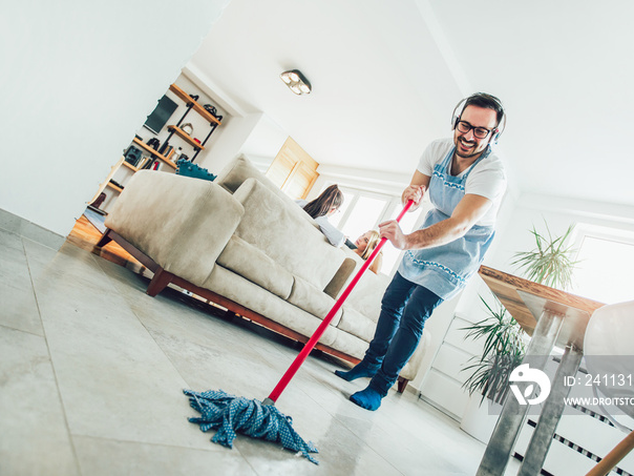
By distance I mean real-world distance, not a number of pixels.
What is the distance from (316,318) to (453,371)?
1.95 m

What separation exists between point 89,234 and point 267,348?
75.3 inches

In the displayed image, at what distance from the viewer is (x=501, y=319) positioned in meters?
2.70

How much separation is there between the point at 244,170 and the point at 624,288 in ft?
13.9

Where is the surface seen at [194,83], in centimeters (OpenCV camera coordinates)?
(-213, -270, 611)

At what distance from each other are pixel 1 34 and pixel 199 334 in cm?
131

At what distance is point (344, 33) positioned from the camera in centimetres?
349

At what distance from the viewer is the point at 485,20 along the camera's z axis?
2.60m

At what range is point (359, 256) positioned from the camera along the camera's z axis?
2901 mm

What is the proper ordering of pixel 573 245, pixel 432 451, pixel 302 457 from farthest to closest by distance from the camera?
pixel 573 245 → pixel 432 451 → pixel 302 457

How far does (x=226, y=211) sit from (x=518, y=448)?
252cm

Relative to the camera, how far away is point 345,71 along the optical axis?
4066mm

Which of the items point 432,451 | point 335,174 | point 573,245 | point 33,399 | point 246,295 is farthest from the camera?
point 335,174

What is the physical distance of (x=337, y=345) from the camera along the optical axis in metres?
2.34

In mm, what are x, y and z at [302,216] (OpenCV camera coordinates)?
(-91, -137, 2277)

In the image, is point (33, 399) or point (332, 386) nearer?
point (33, 399)

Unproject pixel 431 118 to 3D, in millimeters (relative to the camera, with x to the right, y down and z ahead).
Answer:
(1380, -1432, 4139)

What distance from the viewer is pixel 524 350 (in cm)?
251

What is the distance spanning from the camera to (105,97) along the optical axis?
1.54 metres

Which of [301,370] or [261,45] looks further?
[261,45]

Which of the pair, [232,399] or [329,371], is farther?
[329,371]

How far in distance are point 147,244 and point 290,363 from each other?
90 cm

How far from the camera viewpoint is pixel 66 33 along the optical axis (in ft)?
4.57
